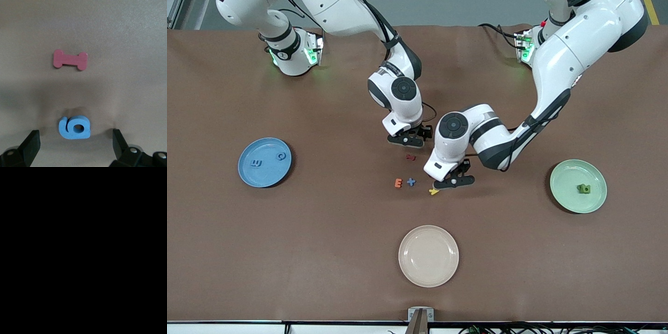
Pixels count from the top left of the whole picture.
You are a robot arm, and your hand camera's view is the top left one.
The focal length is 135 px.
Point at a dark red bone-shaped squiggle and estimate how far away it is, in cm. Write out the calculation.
Location: (70, 59)
Endpoints: (53, 58), (87, 61)
Apparent size = √((87 − 53)² + (61 − 58)²) = 34 px
Actual size ≈ 3.2 cm
Depth = focal length × actual size ÷ apparent size = 135 × 3.2 ÷ 34 = 12.7 cm
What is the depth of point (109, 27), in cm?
13.0
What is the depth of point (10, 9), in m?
0.13
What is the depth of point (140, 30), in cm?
12.9
